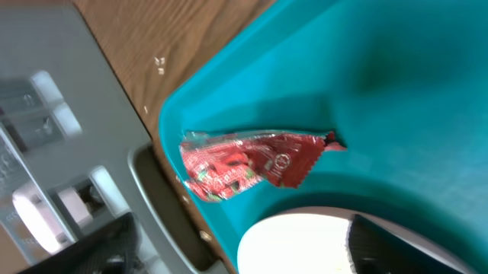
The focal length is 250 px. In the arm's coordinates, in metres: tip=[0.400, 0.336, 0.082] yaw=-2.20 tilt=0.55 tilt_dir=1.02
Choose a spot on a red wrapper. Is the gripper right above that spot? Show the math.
Red wrapper: at (229, 160)
Where the gripper would land: (295, 160)
Gap right in the picture ~ -0.043 m
Gap up in the picture ~ -0.015 m
Picture right, in the arm's axes = (cos(yaw), sin(yaw)) = (cos(-2.20), sin(-2.20)) = (-0.589, -0.808)
Picture up, in the arm's axes = (-sin(yaw), cos(yaw)) = (0.808, -0.589)
Move = gap right * picture right + gap up * picture up = -0.043 * (-0.589, -0.808) + (-0.015) * (0.808, -0.589) = (0.013, 0.044) m
Goal = tip + move = (0.400, 0.336) + (0.013, 0.044) = (0.413, 0.380) m
Distance to move = sqrt(0.013**2 + 0.044**2) = 0.046 m
Lined up (within 0.02 m)? 0.046 >= 0.02, so no
